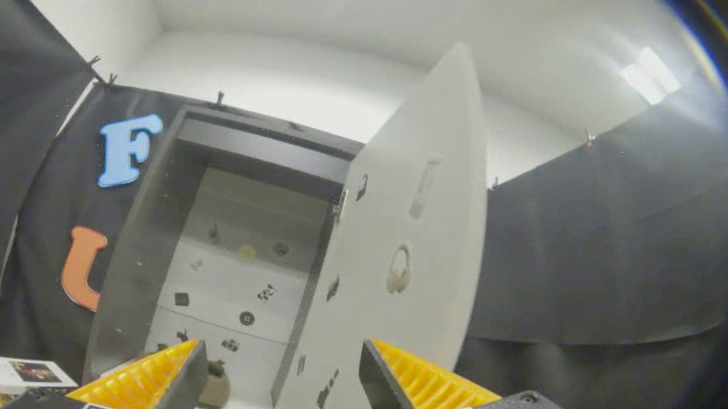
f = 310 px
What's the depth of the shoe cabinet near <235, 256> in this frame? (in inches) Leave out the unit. 28.7
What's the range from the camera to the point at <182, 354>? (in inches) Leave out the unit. 4.2
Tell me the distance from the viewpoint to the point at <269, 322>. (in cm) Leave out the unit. 69.7
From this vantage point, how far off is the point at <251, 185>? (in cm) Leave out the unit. 81.1
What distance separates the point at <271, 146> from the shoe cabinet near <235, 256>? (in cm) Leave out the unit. 35.3
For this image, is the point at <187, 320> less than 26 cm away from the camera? No
